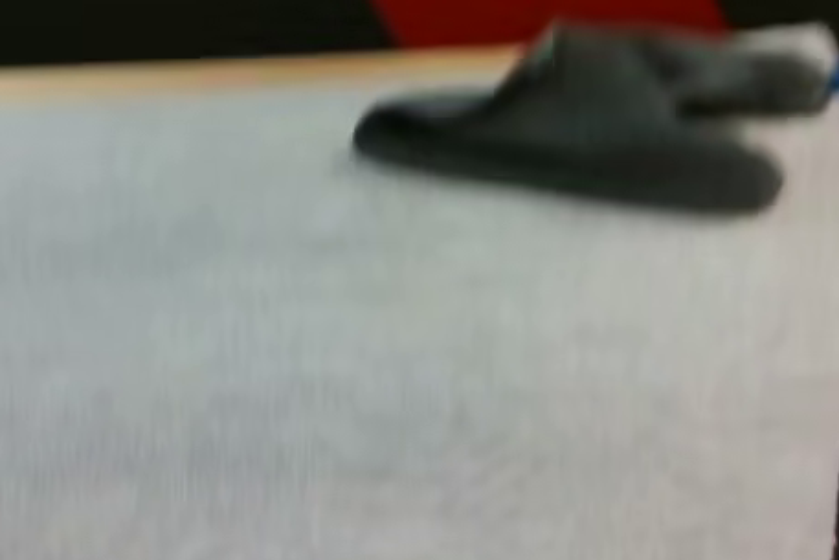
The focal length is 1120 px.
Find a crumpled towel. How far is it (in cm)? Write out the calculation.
Pixel: (593, 127)
Edges: (585, 197), (604, 26)
Apparent span = √((604 - 585)² + (197 - 26)²) = 172 px
Real span ≈ 9.5 cm
Distance = focal length × real span / apparent span = 1120 × 9.5 / 172 = 61.9 cm
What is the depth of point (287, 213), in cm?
64.4
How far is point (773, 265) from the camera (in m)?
0.548
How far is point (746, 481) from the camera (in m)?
0.450
